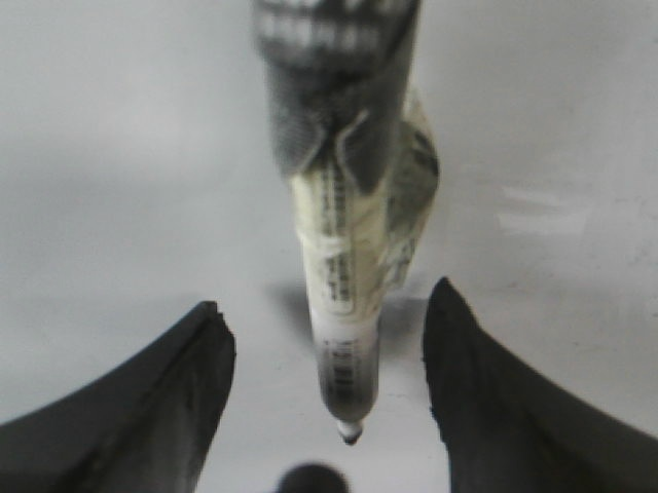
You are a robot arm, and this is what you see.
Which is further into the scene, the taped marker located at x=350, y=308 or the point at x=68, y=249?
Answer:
The point at x=68, y=249
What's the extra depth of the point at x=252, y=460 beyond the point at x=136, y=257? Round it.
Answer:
Around 0.05 m
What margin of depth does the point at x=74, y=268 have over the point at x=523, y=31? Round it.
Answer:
Around 0.04 m
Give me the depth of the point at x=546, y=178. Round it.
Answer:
Around 0.11 m
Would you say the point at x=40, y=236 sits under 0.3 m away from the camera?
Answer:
Yes
